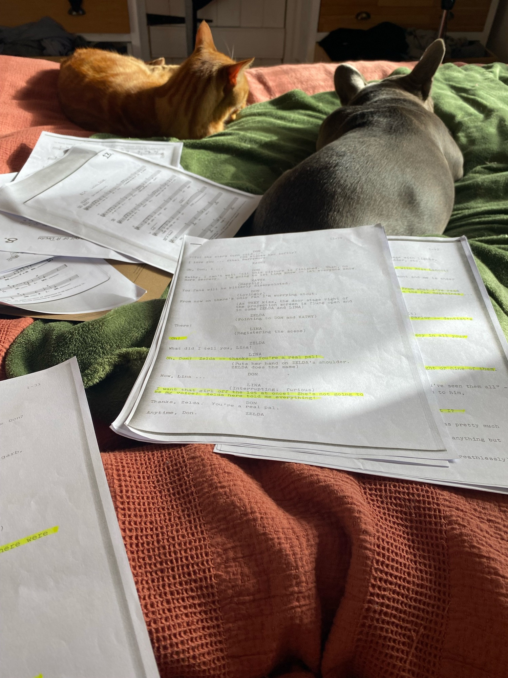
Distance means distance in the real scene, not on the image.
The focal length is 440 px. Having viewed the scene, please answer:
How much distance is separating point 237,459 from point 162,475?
64 mm

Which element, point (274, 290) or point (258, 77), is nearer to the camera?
point (274, 290)

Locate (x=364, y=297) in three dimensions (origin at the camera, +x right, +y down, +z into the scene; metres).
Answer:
(0.12, -0.05, 0.49)

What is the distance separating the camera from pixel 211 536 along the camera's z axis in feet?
1.04

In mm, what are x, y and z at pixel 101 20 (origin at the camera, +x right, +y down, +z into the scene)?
(-750, -1570, 2180)

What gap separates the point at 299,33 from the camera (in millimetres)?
2588

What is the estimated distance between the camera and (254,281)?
0.53 metres

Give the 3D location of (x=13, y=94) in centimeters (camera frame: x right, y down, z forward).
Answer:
(-62, -63, 114)

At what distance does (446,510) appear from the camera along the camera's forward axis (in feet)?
1.08

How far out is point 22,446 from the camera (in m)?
0.35

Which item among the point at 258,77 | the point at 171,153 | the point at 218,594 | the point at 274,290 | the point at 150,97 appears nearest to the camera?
the point at 218,594

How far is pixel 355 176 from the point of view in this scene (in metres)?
0.74

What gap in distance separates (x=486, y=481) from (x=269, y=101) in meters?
1.23

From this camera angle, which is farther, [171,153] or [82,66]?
[82,66]

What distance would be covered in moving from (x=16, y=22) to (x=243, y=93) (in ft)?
5.51

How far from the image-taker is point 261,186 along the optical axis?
926 millimetres

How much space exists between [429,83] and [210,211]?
0.78 m

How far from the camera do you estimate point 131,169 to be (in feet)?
2.73

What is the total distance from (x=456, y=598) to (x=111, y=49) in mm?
2776

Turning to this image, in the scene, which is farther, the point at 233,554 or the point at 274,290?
the point at 274,290

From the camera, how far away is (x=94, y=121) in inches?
44.3

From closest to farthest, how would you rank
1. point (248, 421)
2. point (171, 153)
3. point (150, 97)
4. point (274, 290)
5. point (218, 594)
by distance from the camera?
point (218, 594)
point (248, 421)
point (274, 290)
point (171, 153)
point (150, 97)

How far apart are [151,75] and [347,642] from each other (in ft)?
5.08
